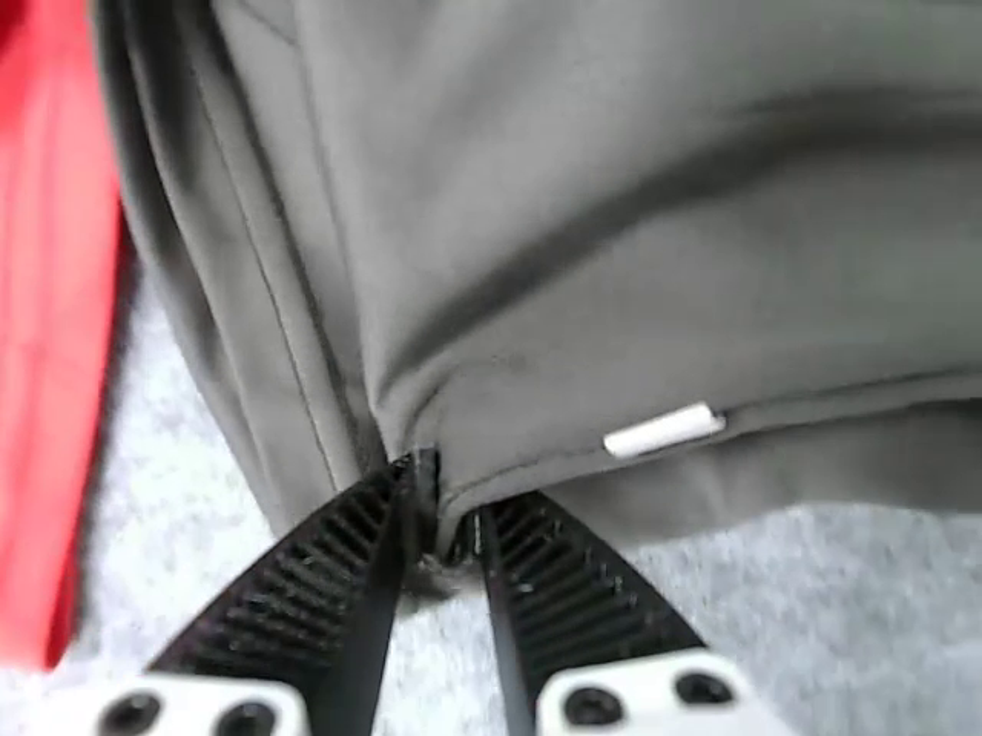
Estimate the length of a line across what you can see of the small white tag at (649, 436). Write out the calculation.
Physical size ≈ 2.3 cm
Opposite edges: (606, 451), (719, 414)
Apparent size = √((719 − 606)² + (451 − 414)²) = 119 px
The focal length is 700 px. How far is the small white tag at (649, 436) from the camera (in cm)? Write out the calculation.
Distance = focal length × physical size / apparent size = 700 × 2.3 / 119 = 13.5 cm
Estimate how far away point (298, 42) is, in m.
0.136
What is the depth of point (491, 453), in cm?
13.6
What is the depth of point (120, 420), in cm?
14.6
